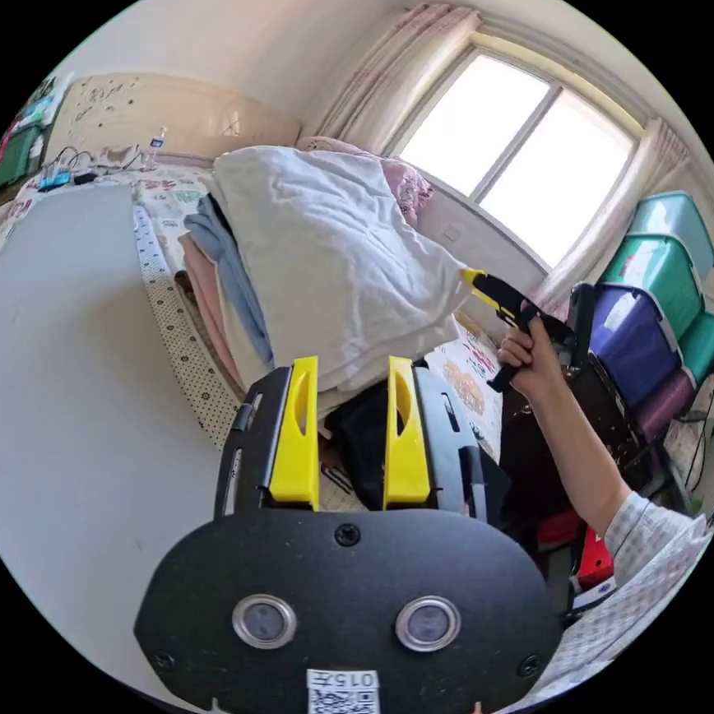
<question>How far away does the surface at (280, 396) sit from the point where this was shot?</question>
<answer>about 9.3cm</answer>
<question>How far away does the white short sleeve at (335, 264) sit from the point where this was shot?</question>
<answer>about 28.5cm</answer>
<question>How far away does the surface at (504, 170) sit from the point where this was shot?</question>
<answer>about 112.0cm</answer>
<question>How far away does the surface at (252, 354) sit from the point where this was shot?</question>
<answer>about 29.4cm</answer>
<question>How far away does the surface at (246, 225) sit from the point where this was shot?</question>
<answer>about 27.8cm</answer>
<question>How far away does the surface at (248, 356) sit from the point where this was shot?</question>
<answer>about 29.3cm</answer>
